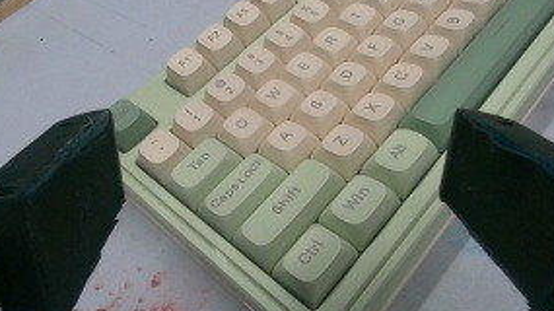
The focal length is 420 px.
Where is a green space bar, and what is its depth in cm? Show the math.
Pixel: (473, 74)
Edge pixels: (481, 32), (514, 61)
Size in the image = sqrt((514 - 481)^2 + (61 - 32)^2) = 44 px
Actual size ≈ 1.7 cm
Distance = focal length * actual size / size in the image = 420 * 1.7 / 44 = 16.2 cm
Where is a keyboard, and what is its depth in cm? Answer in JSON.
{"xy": [413, 22], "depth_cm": 17.8}
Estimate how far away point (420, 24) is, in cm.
18.0
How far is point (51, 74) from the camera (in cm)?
28.9
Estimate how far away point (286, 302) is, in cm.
12.8
